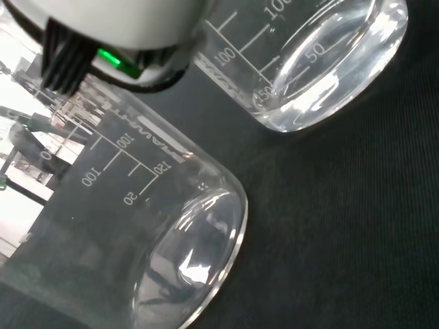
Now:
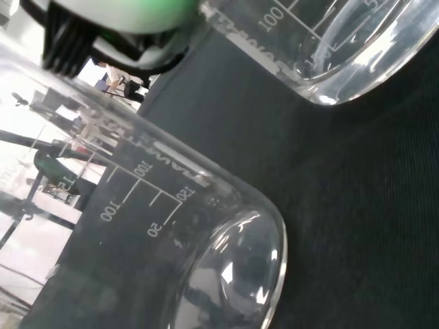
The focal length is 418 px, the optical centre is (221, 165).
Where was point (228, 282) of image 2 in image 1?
[191, 250]
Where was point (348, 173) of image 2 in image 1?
[303, 159]
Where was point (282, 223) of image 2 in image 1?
[246, 199]
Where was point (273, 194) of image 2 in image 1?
[238, 176]
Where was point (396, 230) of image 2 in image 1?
[337, 205]
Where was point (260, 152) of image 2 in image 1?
[229, 140]
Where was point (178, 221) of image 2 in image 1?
[149, 194]
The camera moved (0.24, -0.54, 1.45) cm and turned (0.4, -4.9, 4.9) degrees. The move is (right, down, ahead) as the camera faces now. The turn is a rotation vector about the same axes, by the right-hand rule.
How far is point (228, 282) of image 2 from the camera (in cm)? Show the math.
Same point in image 1: (191, 250)
Lens distortion: small
Corrected for the turn = (191, 250) rotated by (-0.4, 4.9, -4.9) degrees = (234, 254)
Parallax in y = 254 - 282 = -28 px
Pixels from centre = 254 - 165 = 89 px
Depth = (focal length × move down - pixels from centre × move ahead) / parallax = (418 × (-0.54) - 89 × 1.45) / (-28) = (-225.72 - 129.05) / (-28) = -354.77 / (-28) = 12.7 cm
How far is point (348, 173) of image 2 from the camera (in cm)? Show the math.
Same point in image 1: (303, 159)
Lens distortion: small
Corrected for the turn = (303, 159) rotated by (-0.4, 4.9, -4.9) degrees = (340, 153)
Parallax in y = 153 - 173 = -20 px
Pixels from centre = 153 - 165 = -12 px
Depth = (focal length × move down - pixels from centre × move ahead) / parallax = (418 × (-0.54) - (-12) × 1.45) / (-20) = (-225.72 - (-17.4)) / (-20) = -208.32 / (-20) = 10.4 cm
